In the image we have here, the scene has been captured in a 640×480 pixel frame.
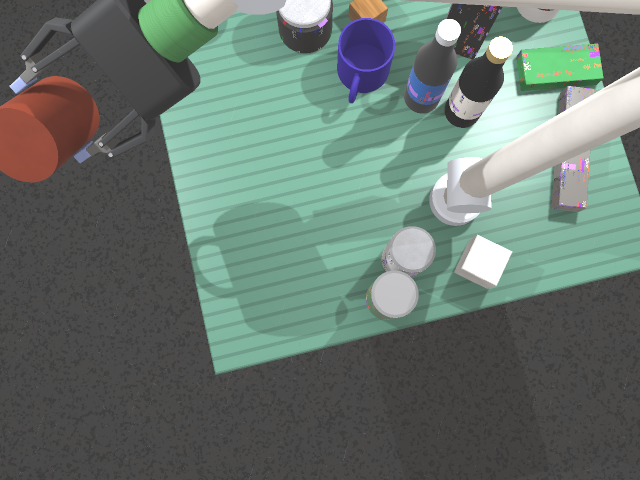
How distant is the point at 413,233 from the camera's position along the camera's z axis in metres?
0.90

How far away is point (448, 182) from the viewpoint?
92.6cm

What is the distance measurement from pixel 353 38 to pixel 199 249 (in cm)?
42.3

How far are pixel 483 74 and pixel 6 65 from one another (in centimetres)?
143.9

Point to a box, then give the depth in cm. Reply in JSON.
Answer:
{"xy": [559, 67], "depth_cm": 103.4}

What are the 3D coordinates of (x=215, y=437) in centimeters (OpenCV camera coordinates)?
(-26.5, 50.1, 162.2)

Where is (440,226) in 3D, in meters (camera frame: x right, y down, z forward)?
(0.193, -0.022, 1.025)

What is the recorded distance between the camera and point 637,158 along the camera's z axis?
172.7cm

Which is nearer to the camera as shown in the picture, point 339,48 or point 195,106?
point 339,48

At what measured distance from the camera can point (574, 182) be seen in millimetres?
999

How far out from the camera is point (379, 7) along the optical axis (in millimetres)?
1034

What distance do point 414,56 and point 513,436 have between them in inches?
40.54

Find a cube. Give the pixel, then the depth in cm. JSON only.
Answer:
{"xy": [483, 262], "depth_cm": 95.7}

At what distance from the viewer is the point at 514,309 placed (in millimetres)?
1668

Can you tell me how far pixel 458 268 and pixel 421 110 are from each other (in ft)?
0.87

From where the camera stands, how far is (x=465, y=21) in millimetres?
963

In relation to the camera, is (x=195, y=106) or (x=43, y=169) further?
(x=195, y=106)

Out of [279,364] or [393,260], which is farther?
[279,364]

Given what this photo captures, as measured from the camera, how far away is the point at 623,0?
440mm
